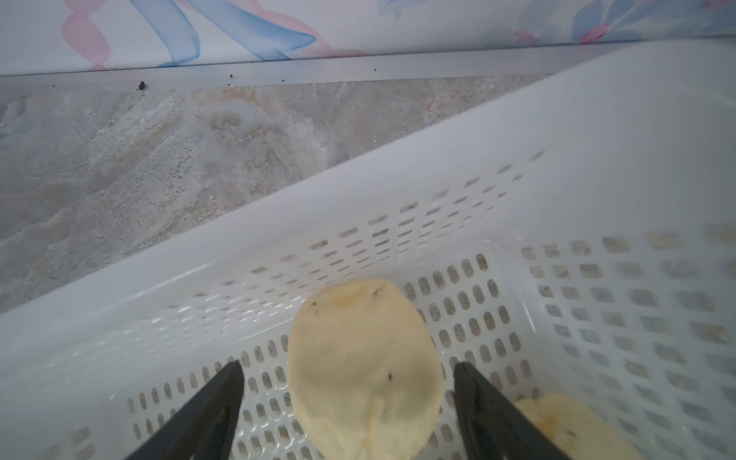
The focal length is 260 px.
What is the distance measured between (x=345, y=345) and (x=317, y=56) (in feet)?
0.637

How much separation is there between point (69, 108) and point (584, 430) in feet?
1.210

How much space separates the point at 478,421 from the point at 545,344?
0.083 metres

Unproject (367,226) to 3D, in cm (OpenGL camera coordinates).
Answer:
(0.5, 0.1, -9.1)

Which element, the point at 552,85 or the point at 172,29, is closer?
the point at 552,85

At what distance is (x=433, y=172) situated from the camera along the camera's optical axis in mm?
74

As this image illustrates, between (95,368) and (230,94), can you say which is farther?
(230,94)

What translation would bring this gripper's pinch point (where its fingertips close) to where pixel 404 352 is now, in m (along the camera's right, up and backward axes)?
(0.021, 0.003, -0.012)

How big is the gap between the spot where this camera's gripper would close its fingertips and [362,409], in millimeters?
21

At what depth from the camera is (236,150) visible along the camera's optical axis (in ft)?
0.612

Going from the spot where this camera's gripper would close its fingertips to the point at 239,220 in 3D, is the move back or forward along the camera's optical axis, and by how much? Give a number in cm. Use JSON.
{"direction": "back", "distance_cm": 2.5}

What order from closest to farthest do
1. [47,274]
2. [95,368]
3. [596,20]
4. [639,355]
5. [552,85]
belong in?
[552,85]
[639,355]
[95,368]
[596,20]
[47,274]

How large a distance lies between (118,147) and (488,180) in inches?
9.80

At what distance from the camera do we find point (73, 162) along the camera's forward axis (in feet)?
0.635

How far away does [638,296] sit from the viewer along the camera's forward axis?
0.309 ft

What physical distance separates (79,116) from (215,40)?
119 mm

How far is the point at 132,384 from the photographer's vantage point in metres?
0.169

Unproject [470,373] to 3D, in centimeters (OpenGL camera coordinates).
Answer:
(4.2, -4.7, -9.1)

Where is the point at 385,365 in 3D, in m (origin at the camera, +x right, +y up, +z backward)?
(0.014, -0.052, -0.105)

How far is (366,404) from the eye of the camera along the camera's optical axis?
4.16 inches

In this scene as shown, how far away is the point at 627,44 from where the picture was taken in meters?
0.175

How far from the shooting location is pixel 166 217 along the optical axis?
185mm

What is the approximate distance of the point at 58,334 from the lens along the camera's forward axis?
8.2 centimetres

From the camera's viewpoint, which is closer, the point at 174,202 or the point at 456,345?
the point at 456,345

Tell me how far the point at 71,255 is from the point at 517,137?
0.280m

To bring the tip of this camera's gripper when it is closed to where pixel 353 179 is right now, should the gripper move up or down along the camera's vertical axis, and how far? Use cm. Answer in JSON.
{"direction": "up", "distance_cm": 6.4}

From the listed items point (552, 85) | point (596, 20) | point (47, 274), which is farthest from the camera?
point (47, 274)
